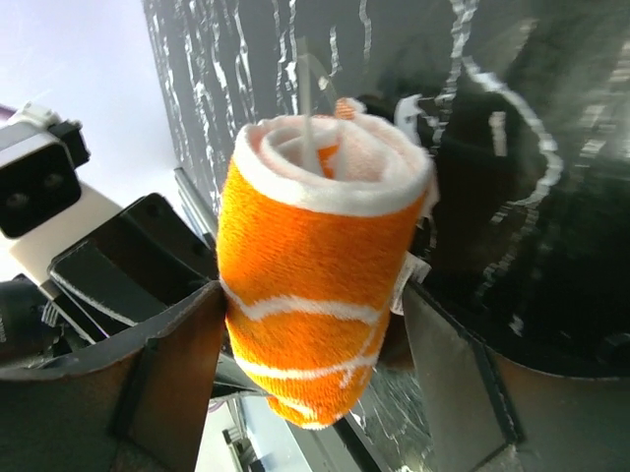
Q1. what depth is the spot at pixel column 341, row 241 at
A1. 4.0 inches

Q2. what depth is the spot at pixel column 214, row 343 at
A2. 5.1 inches

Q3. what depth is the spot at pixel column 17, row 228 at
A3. 7.2 inches

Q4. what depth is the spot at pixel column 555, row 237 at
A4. 3.6 inches

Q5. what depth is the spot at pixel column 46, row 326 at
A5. 9.4 inches

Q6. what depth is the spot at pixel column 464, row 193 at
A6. 4.5 inches

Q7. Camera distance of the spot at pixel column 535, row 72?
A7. 3.4 inches

